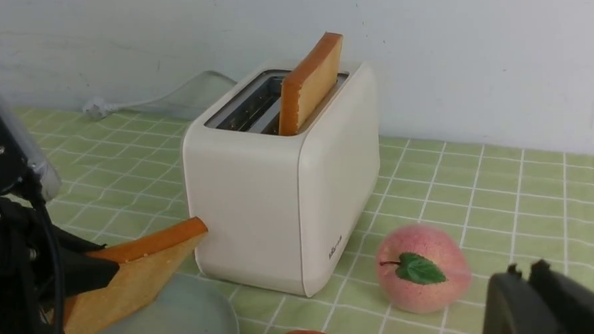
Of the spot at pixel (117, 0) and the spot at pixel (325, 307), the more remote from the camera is the spot at pixel (117, 0).
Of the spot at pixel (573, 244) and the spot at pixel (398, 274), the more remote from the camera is the spot at pixel (573, 244).
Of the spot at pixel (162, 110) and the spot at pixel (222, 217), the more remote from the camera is the spot at pixel (162, 110).
